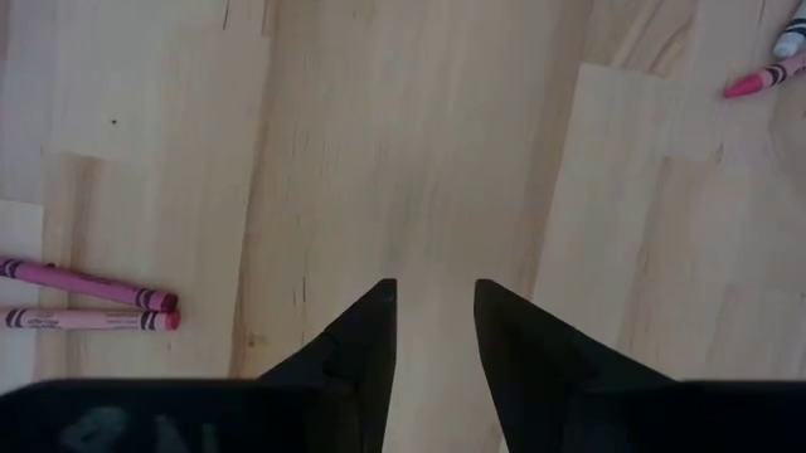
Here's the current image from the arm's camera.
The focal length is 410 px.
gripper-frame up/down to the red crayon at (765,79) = up by 57 millimeters
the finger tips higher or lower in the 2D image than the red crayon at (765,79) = lower
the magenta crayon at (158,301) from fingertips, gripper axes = left by 124 millimeters, down by 39 millimeters, forward by 66 millimeters
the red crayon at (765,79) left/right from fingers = right by 147 millimeters
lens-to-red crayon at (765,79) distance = 178 millimeters
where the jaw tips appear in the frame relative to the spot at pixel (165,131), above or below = below
